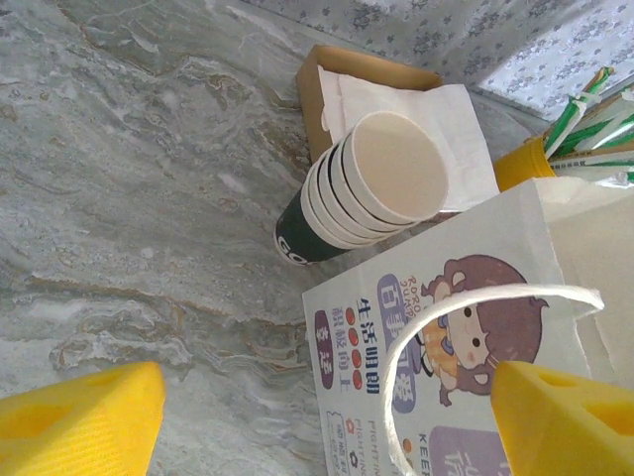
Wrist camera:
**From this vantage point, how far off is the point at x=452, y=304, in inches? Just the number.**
5.3

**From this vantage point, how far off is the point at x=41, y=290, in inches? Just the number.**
11.9

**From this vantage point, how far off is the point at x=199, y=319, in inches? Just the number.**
13.9

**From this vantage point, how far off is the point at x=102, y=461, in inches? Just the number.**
2.8

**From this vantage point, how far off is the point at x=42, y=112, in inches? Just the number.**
13.6

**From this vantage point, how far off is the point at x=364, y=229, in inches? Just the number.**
11.5

